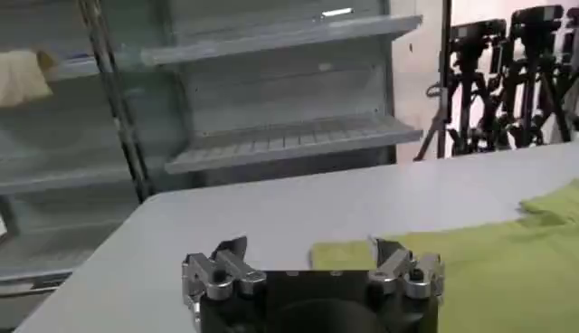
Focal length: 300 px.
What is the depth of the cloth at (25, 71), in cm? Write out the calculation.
Real size ≈ 15.4 cm
Edge pixels: (25, 51), (25, 101)
Apparent size = 101 - 51 = 50 px
Distance from the camera = focal length × real size / apparent size = 300 × 15.4 / 50 = 92.4 cm
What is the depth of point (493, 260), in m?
0.306
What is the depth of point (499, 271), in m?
0.290
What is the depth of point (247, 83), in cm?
130.0
